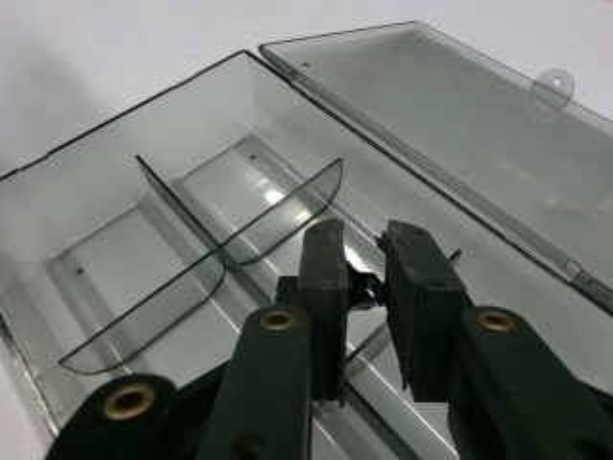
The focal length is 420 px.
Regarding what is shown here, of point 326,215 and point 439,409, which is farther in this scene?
point 326,215

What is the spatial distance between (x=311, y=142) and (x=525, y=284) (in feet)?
0.372

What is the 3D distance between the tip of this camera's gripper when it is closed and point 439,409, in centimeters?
6.5

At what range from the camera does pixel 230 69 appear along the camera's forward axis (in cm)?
17.7

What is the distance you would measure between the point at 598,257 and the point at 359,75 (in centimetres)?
15.0

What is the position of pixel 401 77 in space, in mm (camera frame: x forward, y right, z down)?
(230, 53, -85)

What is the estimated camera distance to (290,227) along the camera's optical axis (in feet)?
0.566

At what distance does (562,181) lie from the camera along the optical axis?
0.604 ft

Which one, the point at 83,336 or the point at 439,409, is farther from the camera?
the point at 83,336

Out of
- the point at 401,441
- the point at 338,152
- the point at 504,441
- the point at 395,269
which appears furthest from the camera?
the point at 338,152

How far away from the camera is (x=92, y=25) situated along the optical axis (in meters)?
0.276

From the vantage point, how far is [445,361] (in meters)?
0.075

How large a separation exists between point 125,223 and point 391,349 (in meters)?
0.125

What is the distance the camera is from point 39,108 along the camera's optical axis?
0.767ft

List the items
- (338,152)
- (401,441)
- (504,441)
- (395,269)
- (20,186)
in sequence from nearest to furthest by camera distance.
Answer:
1. (504,441)
2. (395,269)
3. (401,441)
4. (20,186)
5. (338,152)

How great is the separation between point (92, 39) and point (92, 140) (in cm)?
15.3

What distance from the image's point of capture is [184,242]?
17.8 centimetres

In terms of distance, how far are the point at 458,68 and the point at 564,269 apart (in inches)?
6.27

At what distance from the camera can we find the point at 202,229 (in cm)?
15.1

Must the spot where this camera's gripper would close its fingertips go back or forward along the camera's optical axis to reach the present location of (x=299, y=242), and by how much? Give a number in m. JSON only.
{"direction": "forward", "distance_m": 0.063}

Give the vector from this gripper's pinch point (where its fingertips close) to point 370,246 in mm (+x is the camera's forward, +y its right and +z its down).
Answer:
(59, 12, 0)

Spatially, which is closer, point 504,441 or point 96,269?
point 504,441

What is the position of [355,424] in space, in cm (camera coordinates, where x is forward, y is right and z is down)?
(13.5, 1.6, 6.3)

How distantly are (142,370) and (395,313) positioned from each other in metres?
0.104

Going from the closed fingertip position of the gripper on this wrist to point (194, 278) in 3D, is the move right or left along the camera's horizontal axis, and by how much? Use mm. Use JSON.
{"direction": "left", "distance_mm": 54}

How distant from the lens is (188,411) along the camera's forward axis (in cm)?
6.4

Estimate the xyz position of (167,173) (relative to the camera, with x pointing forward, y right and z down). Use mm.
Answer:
(191, -62, -25)
